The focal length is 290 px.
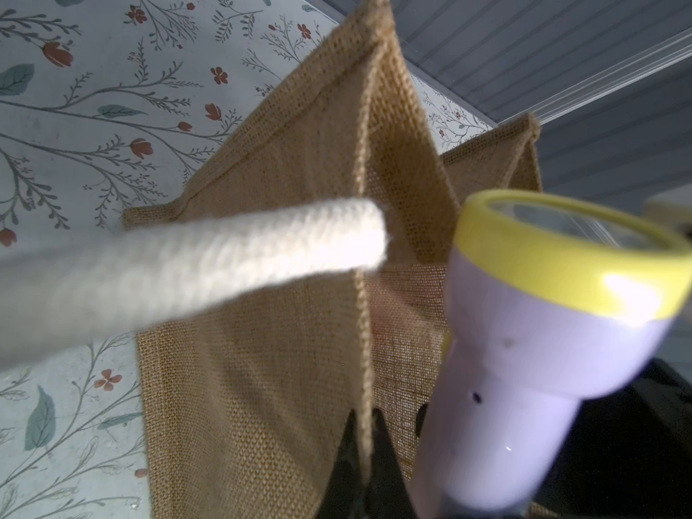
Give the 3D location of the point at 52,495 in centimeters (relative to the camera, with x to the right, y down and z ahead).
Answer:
(-18.9, 14.3, 19.9)

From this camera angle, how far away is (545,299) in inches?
2.33

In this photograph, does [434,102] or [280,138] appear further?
[434,102]

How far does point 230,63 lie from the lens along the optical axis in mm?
312

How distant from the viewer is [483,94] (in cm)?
64.1

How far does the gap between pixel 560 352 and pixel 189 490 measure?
9.77 inches

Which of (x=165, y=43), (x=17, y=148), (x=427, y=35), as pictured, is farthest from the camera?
(x=427, y=35)

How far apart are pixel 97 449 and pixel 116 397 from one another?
32mm

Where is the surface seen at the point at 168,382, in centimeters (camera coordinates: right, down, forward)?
(-13.2, 8.6, 22.6)

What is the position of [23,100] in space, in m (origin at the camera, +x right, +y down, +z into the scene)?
(-0.225, -0.104, 0.216)

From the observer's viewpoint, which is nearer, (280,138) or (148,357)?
(280,138)

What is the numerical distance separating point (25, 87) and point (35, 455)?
23.3 centimetres

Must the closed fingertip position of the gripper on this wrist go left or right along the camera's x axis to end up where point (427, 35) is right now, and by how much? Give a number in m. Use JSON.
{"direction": "right", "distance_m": 0.136}

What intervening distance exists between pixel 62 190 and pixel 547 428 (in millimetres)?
310

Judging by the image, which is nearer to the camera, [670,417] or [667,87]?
[670,417]

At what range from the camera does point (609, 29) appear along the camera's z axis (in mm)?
483

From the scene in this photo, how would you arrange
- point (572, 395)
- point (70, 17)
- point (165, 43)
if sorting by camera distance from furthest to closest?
point (165, 43) > point (70, 17) > point (572, 395)

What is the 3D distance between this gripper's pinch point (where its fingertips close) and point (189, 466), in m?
0.18

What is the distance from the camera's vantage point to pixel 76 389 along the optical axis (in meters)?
0.21

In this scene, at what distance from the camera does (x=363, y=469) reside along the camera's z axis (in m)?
0.07

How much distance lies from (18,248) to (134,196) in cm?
7.4

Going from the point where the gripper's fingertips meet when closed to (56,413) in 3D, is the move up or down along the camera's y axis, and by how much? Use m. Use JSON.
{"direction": "down", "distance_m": 0.046}

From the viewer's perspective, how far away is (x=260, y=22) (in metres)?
0.34

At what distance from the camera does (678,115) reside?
0.51 meters

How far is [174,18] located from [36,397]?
0.31m

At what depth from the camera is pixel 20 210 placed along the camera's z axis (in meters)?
0.21

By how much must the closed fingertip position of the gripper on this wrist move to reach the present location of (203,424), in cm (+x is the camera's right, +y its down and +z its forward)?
(-9.4, 4.6, 9.3)
